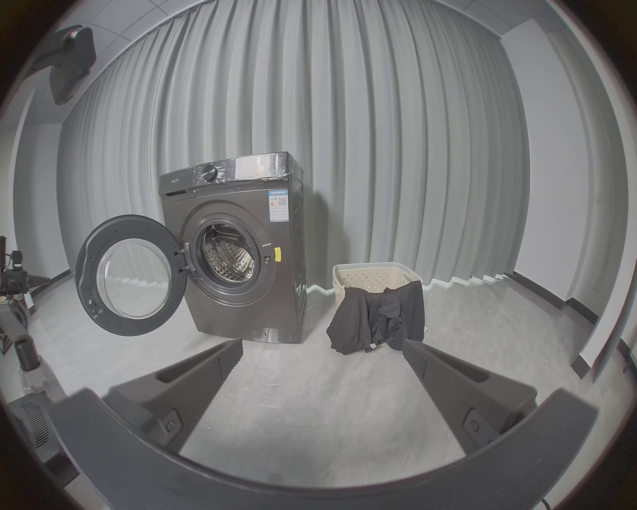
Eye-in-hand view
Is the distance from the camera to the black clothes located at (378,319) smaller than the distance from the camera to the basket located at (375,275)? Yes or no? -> Yes
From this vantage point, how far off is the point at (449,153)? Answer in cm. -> Somewhere near 96.8 centimeters.
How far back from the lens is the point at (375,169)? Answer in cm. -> Roughly 105.0 centimeters from the viewpoint.
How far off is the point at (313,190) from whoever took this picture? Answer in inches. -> I'd say 43.9 inches.
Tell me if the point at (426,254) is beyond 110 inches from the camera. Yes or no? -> No
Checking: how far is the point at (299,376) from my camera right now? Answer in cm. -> The camera is 63.1 centimeters from the point at (299,376).
